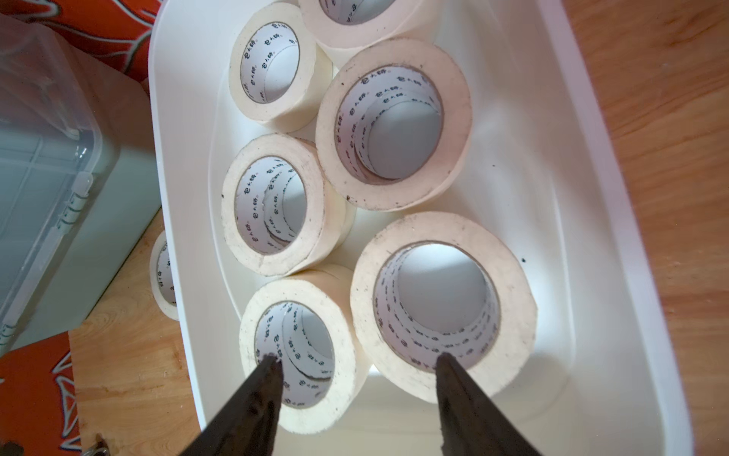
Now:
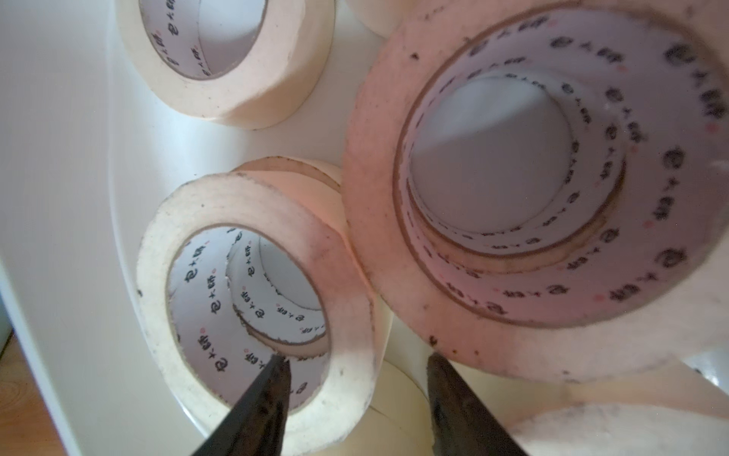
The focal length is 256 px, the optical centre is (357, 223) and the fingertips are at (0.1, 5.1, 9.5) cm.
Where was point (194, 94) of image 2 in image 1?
[259, 110]
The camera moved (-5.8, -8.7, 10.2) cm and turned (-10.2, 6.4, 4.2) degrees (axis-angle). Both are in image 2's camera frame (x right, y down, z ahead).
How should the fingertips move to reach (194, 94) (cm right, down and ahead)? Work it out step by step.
Same point in image 1: (259, 110)
Lens distortion: small, but non-square pixels can throw off triangulation
Estimated depth ≈ 13.7 cm
Right of the camera ≈ -8.8 cm
Down from the camera ≈ -6.5 cm
From the fingertips = (right, down, depth) - fingertips = (-8.8, -6.5, 13.7) - (0.1, 5.1, 9.5) = (-8.9, -11.6, 4.2) cm
If I closed now, would that point be between the fingertips? no
